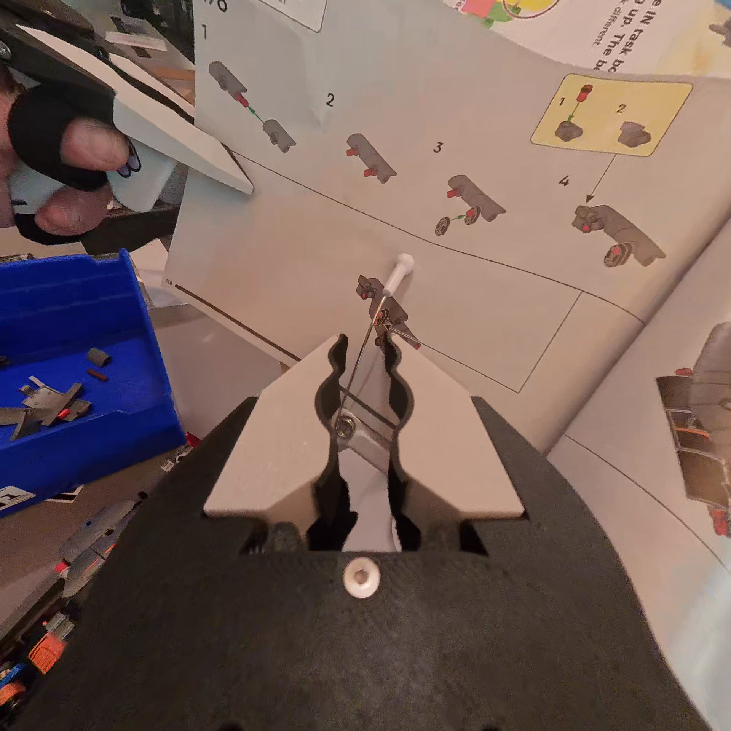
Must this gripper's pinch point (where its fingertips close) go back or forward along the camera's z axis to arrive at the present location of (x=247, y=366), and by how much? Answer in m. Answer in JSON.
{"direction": "forward", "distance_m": 0.234}

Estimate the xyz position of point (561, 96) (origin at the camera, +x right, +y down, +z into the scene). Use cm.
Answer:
(9.1, -12.4, 14.1)

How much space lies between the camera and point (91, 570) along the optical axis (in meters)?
0.192

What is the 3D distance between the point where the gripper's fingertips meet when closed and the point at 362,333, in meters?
0.016

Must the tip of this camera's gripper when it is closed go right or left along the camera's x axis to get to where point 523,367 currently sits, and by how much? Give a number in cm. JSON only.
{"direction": "right", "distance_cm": 6.8}

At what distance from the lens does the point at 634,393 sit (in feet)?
0.358

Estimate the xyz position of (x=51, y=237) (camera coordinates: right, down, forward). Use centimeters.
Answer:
(-20.3, -8.3, 19.9)

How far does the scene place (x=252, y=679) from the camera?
4.0cm

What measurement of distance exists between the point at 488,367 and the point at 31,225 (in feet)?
0.929

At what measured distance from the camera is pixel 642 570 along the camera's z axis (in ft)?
0.293

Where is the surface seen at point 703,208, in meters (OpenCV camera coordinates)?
(0.128, -0.060, 0.116)

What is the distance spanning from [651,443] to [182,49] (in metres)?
5.747

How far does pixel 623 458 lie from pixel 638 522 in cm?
1.9

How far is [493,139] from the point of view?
0.151 meters

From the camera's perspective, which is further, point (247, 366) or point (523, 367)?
point (247, 366)

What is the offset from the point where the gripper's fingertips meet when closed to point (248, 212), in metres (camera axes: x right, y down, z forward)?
(-0.070, -0.077, 0.031)

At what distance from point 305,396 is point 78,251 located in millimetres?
583

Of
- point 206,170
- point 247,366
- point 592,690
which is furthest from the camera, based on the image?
point 247,366

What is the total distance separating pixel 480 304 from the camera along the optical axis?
14.4 centimetres

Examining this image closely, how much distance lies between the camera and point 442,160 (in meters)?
0.158

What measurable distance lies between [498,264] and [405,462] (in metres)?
0.112

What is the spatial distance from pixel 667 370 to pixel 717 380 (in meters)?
0.012

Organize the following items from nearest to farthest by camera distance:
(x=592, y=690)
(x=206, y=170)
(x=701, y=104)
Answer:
(x=592, y=690) → (x=701, y=104) → (x=206, y=170)

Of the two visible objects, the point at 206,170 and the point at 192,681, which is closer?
the point at 192,681

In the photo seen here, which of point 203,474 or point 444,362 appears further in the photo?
point 444,362

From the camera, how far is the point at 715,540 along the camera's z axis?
0.286 feet

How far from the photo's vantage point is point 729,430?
9.2cm
